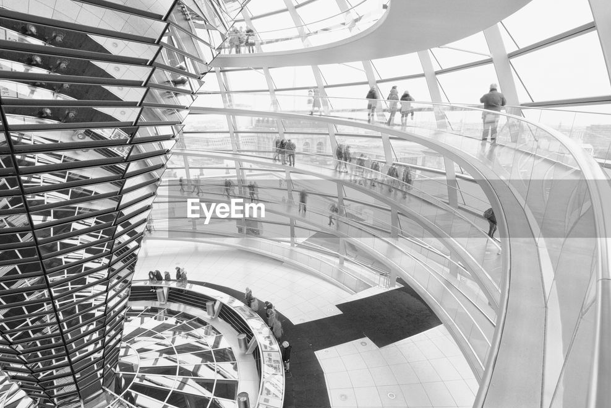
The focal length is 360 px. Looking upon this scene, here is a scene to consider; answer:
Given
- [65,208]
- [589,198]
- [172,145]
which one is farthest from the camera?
[172,145]

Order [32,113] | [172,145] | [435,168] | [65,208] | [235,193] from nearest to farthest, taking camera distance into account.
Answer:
[32,113], [65,208], [172,145], [435,168], [235,193]

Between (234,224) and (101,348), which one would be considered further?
(234,224)

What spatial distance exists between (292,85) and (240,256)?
10340 mm

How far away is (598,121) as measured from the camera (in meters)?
6.48

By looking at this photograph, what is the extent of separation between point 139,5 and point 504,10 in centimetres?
803

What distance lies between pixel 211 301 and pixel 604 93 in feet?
46.9

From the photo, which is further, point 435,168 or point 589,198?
point 435,168

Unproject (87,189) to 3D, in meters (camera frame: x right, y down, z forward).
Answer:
(-3.58, -0.24, 5.77)

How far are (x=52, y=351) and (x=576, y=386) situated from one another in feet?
31.9

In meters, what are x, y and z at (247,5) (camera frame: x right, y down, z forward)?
(-3.09, -10.44, 19.10)

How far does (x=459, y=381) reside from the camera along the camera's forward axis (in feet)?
39.0

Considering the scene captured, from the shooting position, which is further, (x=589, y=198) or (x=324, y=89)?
(x=324, y=89)

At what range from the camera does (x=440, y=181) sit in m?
16.0

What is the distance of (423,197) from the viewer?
14616mm

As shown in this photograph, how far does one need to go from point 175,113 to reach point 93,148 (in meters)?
1.64

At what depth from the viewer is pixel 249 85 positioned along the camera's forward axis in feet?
71.7

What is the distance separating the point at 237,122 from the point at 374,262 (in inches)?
428

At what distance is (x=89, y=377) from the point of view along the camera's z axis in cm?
897

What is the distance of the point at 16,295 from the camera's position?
251 inches

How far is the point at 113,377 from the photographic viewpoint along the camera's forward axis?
32.8ft

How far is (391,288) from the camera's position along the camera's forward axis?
17.9 m

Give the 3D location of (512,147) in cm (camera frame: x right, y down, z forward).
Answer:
(443, -122, 807)
